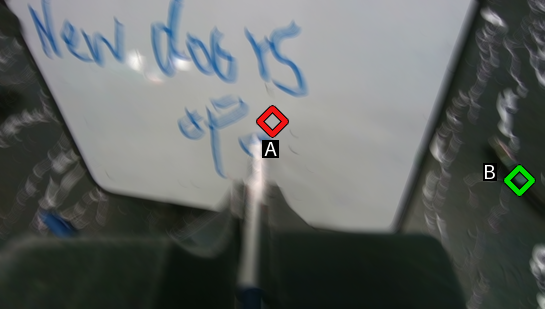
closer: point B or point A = point A
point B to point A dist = 237 mm
